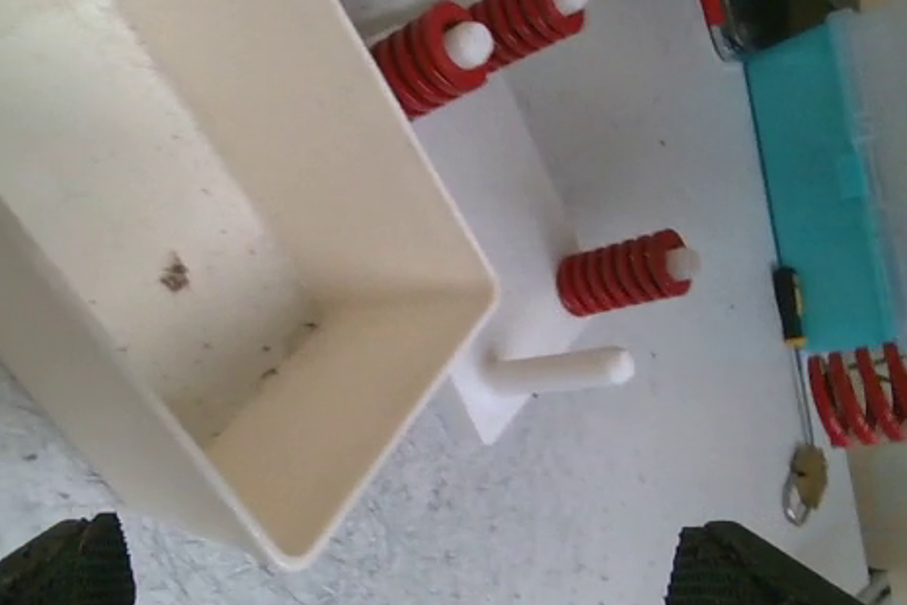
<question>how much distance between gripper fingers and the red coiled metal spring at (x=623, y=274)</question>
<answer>The gap is 256 millimeters.</answer>
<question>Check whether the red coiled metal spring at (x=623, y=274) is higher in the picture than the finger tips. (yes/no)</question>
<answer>Yes.</answer>
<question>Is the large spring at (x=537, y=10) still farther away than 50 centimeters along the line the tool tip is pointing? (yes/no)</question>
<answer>no</answer>
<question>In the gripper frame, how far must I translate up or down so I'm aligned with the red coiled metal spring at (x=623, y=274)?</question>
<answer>Move the gripper 61 millimeters down.</answer>
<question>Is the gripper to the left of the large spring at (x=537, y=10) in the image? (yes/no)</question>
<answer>yes</answer>
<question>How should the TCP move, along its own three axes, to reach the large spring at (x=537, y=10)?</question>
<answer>Move 48 millimeters right, 45 millimeters up and 241 millimeters forward.</answer>
